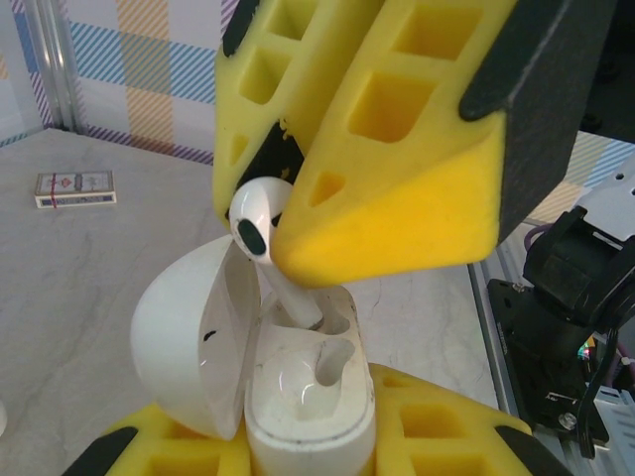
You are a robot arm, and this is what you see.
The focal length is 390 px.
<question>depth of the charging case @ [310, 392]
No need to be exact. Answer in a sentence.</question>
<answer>That's 6 cm.</answer>
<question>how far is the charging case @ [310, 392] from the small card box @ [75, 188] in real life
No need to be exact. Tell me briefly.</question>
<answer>54 cm</answer>
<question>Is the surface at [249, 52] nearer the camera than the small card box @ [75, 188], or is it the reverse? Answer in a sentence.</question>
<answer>I'd say the surface at [249, 52].</answer>
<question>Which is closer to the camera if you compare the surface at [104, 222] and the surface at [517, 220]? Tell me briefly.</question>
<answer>The surface at [517, 220], it seems.</answer>
